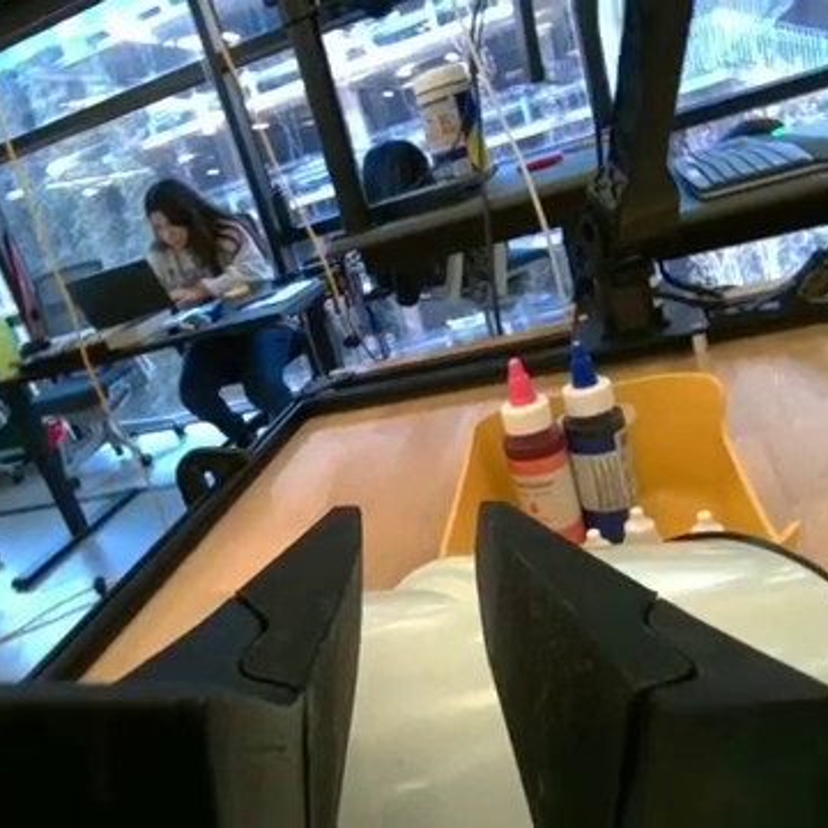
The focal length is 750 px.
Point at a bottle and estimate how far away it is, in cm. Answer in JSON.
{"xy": [534, 440], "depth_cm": 43.5}
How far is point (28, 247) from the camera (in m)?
3.79
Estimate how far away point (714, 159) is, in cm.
135.5
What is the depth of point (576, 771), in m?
0.07
